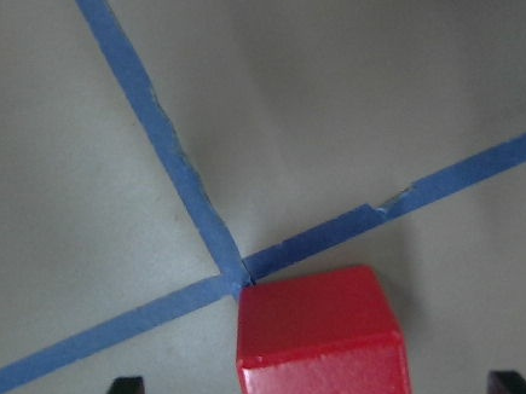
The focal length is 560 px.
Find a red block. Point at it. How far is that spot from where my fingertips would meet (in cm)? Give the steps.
Where the fingertips would meet: pixel (312, 386), depth ≈ 16.0 cm
Red block: pixel (325, 382), depth ≈ 16.0 cm
Forward = object depth - fingertip depth = 16.0 - 16.0 = 0.0 cm
Right of the fingertips ≈ 0.4 cm
Down from the fingertips ≈ -0.1 cm
Distance = √(forward² + right² + down²) = √(0.0² + 0.4² + (-0.1)²) = 0.4 cm
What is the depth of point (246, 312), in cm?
18.7
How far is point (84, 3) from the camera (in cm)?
18.0
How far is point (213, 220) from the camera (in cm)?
19.9
